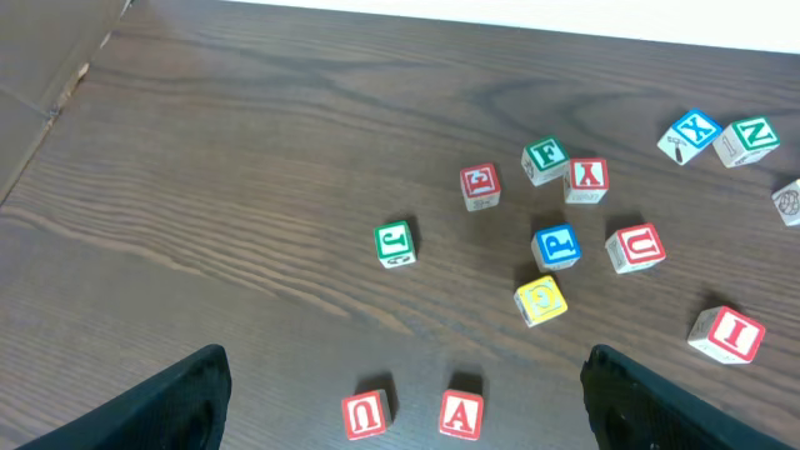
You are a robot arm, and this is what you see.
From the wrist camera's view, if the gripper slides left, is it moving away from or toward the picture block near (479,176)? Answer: away from
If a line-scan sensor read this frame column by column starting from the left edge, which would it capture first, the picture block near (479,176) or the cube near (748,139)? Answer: the picture block
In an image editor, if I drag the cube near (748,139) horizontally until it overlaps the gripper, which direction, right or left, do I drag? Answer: left
